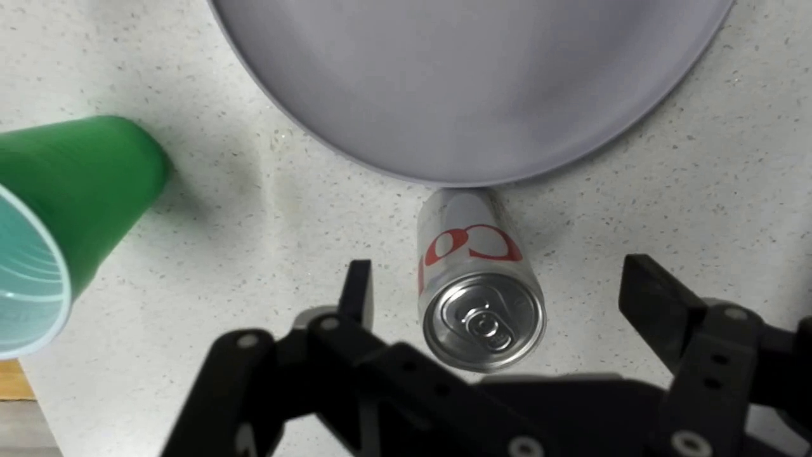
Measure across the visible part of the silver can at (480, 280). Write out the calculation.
Physical size ≈ 4.9 cm
Opposite edges: (418, 281), (536, 280)
Size in the image = √((536 − 418)² + (281 − 280)²) = 118 px
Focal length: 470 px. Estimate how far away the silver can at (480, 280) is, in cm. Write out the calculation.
Depth = focal length × physical size / size in the image = 470 × 4.9 / 118 = 19.5 cm
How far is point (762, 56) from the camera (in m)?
0.243
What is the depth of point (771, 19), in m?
0.235
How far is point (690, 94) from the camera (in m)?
0.252
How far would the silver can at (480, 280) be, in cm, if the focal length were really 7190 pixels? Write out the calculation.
Depth = focal length × physical size / size in the image = 7190 × 4.9 / 118 = 298.6 cm
